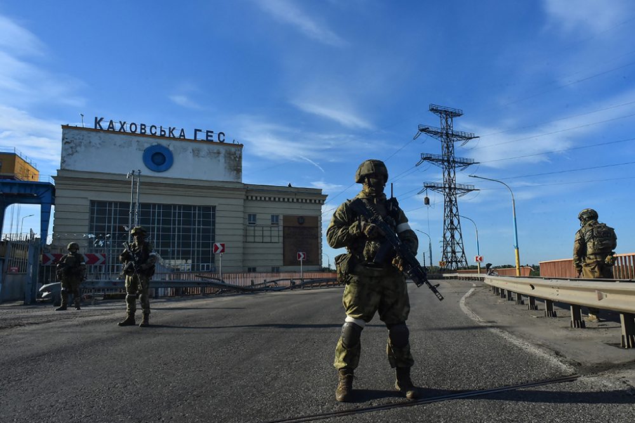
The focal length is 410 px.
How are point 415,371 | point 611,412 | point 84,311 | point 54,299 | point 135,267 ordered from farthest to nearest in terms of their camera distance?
point 54,299, point 84,311, point 135,267, point 415,371, point 611,412

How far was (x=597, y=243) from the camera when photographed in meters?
8.00

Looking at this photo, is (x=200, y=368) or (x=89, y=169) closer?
(x=200, y=368)

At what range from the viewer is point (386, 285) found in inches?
131

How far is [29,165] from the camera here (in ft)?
173

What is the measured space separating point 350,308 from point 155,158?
44.1m

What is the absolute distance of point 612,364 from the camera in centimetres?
382

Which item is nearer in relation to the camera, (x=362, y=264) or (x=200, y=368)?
(x=362, y=264)

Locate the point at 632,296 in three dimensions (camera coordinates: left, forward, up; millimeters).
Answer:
(-3224, 4160, -872)

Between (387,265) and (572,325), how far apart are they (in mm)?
4658

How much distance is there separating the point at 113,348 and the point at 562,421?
489 cm

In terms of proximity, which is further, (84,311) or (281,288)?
(281,288)

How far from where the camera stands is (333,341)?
18.0 ft

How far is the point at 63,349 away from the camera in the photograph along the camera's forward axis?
5.09 m

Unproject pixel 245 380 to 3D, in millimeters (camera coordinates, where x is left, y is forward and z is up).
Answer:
(634, 3572, -1486)

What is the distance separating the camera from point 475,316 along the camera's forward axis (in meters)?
8.09

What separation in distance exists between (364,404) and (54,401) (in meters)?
2.31

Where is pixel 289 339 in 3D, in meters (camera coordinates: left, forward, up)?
(0.40, 5.68, -1.80)

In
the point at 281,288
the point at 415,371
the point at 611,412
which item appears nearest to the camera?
the point at 611,412

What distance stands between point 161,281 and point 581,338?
46.1 feet

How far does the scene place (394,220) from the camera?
11.8 ft

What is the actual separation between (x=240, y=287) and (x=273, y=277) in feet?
27.8

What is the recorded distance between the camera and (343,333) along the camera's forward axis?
324 cm
